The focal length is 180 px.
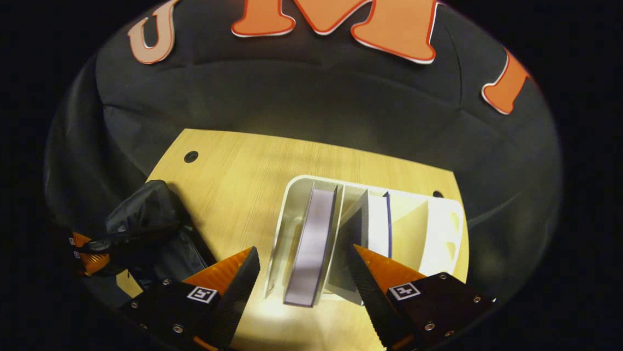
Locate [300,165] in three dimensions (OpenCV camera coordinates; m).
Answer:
(-0.031, -0.033, 0.502)

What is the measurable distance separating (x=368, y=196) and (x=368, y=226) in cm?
4.3

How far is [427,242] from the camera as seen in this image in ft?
0.75

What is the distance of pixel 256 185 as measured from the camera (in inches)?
17.72

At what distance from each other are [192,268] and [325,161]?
483 millimetres

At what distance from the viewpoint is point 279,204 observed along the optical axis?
16.57 inches

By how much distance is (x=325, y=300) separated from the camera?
0.28 meters

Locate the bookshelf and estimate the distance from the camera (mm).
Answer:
(440, 240), 225 mm

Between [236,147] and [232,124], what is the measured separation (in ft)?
0.29

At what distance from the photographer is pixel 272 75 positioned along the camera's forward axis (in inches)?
12.27

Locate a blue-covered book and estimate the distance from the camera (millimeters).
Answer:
(380, 224), 186 millimeters

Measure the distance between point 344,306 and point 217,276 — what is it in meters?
0.34

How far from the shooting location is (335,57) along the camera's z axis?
0.25 meters

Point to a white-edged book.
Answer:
(313, 246)

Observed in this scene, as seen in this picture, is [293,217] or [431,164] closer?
[293,217]

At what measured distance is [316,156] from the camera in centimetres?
52.8

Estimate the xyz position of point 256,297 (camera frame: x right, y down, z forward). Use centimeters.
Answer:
(-11.2, 29.5, 27.1)

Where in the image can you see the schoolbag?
[148, 224]

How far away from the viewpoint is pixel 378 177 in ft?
1.64

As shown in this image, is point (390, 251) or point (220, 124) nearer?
point (390, 251)

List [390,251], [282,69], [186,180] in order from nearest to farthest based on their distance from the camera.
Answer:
[390,251], [282,69], [186,180]
